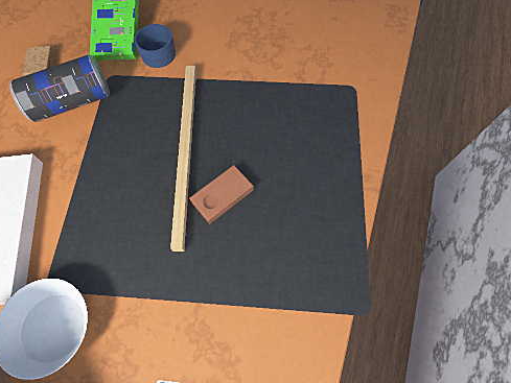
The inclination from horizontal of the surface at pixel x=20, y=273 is 90 deg.
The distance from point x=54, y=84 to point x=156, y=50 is 15.8 cm.
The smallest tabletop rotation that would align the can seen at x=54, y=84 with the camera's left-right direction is 25 deg.
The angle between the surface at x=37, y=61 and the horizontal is 0 deg.
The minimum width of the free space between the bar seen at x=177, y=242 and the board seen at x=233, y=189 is 0.5 cm.
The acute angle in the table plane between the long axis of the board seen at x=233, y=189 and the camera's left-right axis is 41 deg.
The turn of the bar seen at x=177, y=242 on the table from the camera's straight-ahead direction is 1 deg.
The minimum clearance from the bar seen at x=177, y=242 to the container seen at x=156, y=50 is 3.6 cm.
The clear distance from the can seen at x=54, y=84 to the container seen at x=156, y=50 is 6.7 cm.
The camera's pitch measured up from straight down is 23 deg.
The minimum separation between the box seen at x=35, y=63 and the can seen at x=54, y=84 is 3.1 cm.
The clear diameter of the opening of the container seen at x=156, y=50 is 5.6 cm.
